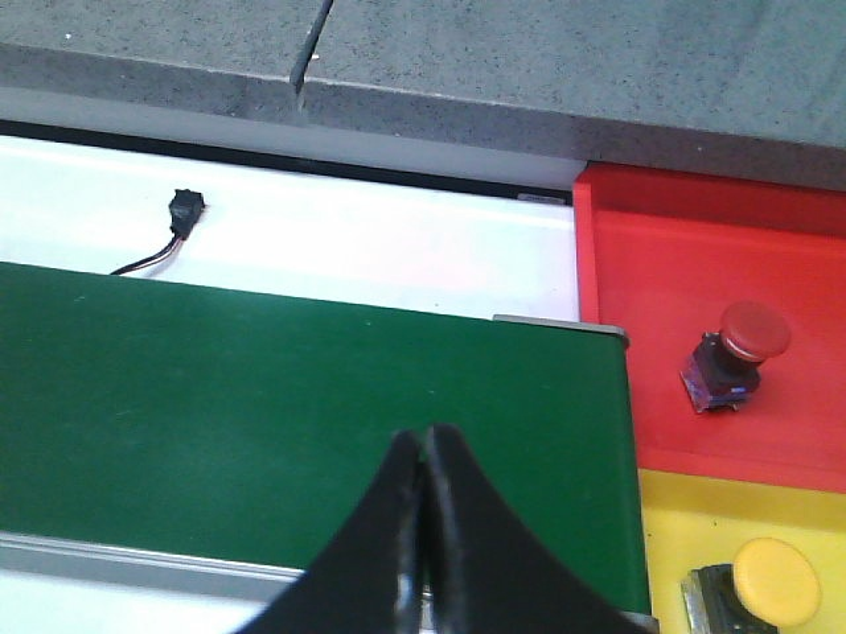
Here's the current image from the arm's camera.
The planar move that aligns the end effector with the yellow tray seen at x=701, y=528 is 158 mm to the right and 185 mm down.
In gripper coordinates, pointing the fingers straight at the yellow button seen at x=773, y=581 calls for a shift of 152 mm to the right and 145 mm down.
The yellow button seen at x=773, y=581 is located 246 mm from the end effector's fingertips.
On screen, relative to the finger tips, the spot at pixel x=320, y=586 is lower.
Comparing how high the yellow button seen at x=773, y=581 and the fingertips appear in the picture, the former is lower.
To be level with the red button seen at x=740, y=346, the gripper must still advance 240 mm.
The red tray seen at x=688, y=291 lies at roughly 486 mm from the camera.
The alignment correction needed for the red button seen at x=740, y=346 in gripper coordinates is 176 mm to the right and 82 mm down.
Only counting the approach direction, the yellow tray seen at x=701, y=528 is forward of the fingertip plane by 212 mm.
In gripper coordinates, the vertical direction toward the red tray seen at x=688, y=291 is down.
